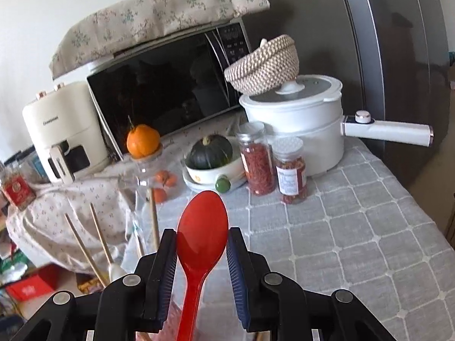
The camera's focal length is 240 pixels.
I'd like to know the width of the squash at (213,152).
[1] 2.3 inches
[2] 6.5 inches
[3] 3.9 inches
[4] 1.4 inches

[3] 3.9 inches

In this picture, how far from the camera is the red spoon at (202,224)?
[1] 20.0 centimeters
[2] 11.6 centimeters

[2] 11.6 centimeters

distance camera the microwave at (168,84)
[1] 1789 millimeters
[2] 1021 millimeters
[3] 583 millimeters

[3] 583 millimeters

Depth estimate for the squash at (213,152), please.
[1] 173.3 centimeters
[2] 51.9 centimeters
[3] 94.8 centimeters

[2] 51.9 centimeters

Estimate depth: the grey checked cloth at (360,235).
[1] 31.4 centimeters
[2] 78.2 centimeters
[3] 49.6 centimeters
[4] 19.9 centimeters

[1] 31.4 centimeters

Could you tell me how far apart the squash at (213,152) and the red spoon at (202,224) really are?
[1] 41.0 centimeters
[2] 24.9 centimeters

[1] 41.0 centimeters

